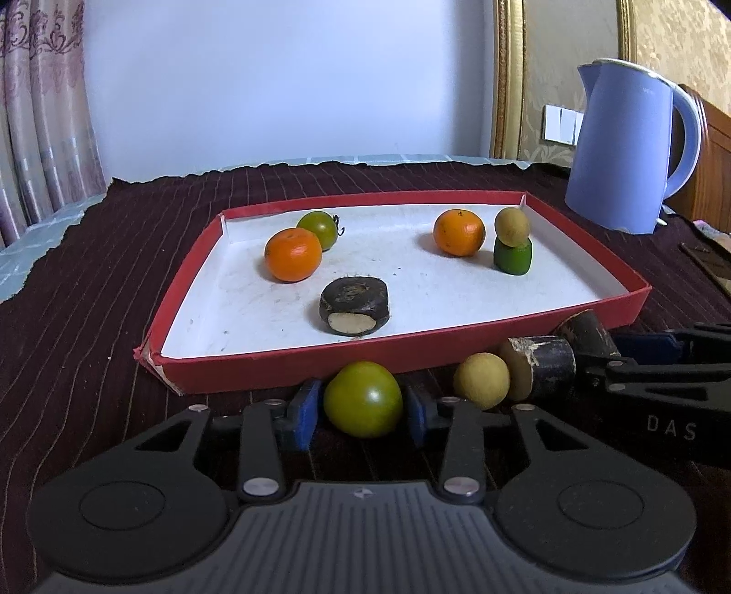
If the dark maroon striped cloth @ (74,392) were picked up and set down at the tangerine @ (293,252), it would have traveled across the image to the right.
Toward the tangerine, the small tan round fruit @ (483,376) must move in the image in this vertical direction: up.
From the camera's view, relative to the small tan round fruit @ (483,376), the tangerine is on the left.
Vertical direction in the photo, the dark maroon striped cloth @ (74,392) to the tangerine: up.
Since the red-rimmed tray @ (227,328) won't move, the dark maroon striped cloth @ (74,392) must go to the right in the image to meet it.
